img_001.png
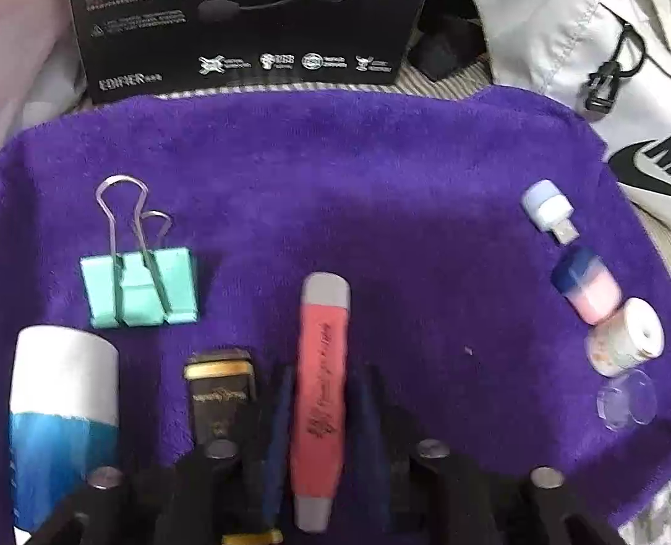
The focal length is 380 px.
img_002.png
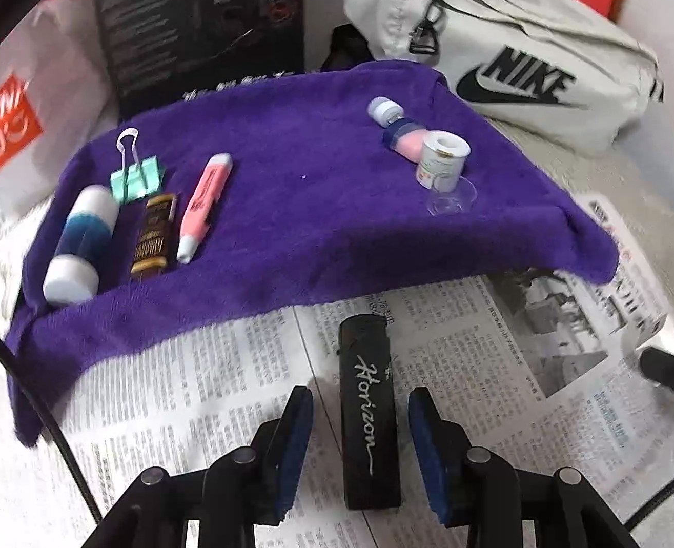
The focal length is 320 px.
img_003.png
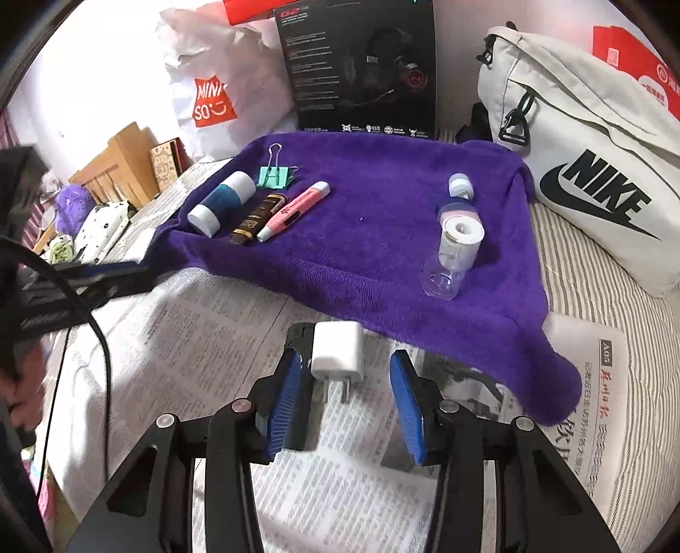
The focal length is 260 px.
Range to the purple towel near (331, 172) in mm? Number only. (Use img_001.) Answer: 178
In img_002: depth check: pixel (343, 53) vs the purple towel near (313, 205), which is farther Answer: pixel (343, 53)
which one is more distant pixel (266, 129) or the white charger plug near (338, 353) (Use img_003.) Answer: pixel (266, 129)
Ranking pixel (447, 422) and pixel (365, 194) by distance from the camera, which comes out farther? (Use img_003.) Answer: pixel (365, 194)
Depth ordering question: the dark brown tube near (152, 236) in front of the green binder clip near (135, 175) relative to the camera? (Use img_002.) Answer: Yes
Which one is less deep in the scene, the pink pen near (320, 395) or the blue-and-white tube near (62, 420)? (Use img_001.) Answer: blue-and-white tube
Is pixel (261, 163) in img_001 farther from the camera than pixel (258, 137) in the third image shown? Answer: No
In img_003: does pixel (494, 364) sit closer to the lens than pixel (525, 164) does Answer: Yes
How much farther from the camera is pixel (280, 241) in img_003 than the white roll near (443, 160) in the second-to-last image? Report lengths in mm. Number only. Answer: 48
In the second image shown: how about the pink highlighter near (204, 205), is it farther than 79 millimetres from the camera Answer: Yes
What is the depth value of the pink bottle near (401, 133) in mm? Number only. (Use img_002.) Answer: 203
